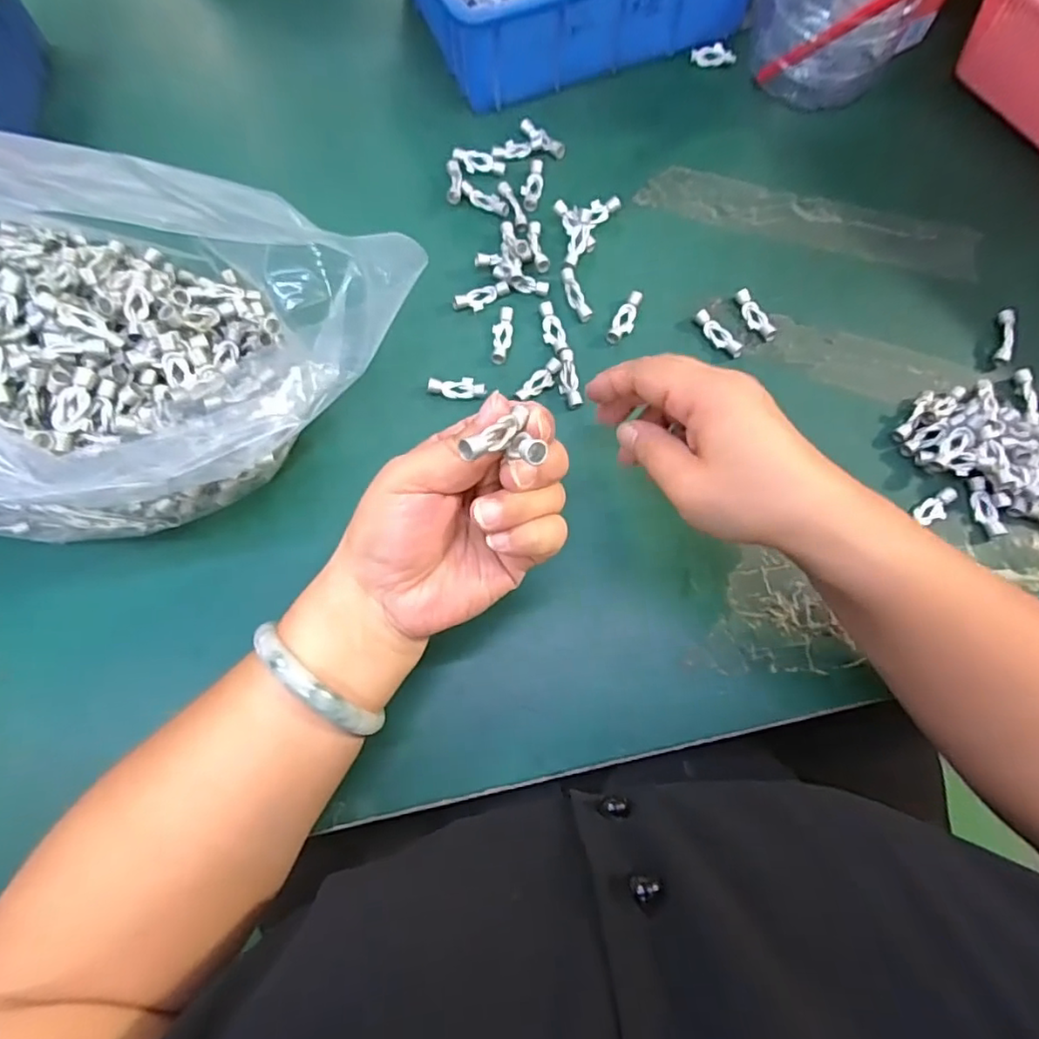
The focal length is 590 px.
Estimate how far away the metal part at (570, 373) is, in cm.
36.7
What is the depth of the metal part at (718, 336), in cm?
38.2
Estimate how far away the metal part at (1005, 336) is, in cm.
37.7
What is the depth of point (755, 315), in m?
0.38
